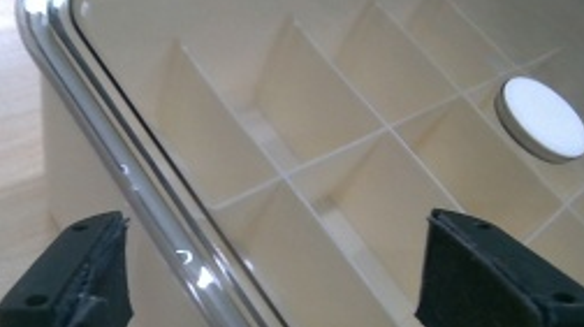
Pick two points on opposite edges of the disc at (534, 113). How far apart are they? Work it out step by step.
Physical span ≈ 3.5 cm
Edge pixels: (503, 82), (577, 156)
Span in pixels = √((577 − 503)² + (156 − 82)²) = 105 px
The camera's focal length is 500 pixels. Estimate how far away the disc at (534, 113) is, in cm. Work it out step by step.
Depth = focal length × physical span / span in pixels = 500 × 3.5 / 105 = 16.7 cm
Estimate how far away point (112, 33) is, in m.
0.15
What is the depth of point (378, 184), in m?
0.20
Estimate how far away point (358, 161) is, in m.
0.20
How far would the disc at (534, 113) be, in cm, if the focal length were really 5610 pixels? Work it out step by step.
Depth = focal length × physical span / span in pixels = 5610 × 3.5 / 105 = 187.0 cm
